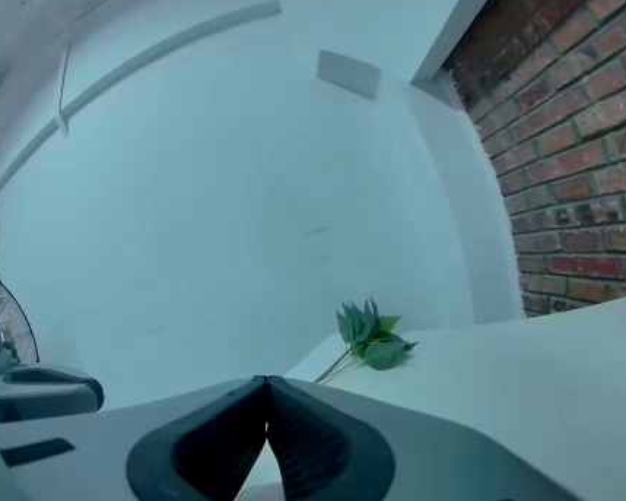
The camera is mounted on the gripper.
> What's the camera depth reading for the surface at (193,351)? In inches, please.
26.0 inches
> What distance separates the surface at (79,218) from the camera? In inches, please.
25.4 inches
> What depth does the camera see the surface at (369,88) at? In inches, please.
27.8 inches
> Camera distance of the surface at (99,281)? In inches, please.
25.3 inches
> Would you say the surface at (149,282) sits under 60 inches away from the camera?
yes
